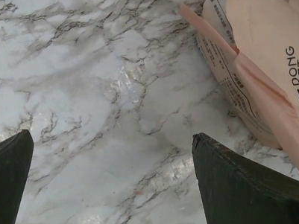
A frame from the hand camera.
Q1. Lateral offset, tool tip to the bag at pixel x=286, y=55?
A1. 5.3 in to the right

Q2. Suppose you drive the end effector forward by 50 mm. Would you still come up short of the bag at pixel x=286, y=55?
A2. Yes

